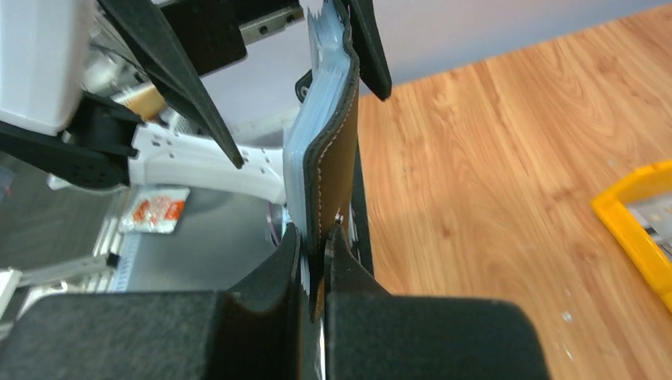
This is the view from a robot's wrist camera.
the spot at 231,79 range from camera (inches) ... 27.7
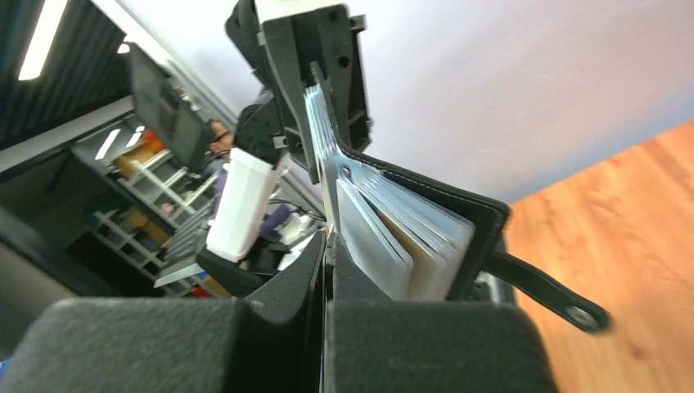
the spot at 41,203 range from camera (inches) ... 147.3
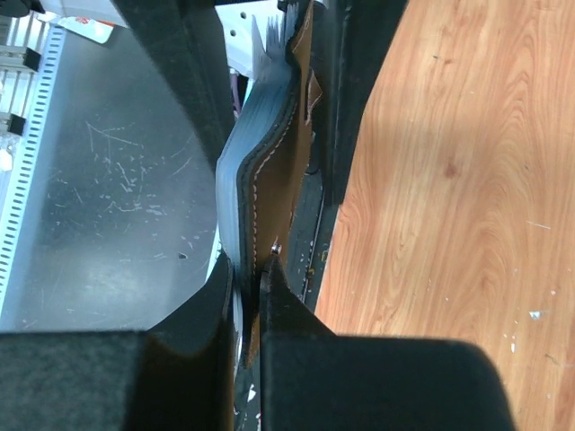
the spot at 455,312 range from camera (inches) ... 17.0
